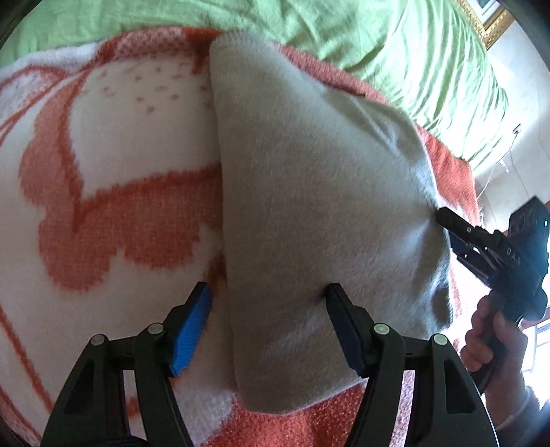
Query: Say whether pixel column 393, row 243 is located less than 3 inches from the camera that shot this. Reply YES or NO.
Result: NO
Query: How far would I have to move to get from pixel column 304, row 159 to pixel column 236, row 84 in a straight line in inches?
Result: 3.2 inches
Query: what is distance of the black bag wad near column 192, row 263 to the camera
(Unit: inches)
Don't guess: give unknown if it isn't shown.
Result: unknown
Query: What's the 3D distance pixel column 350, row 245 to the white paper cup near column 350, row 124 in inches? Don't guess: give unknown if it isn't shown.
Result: unknown
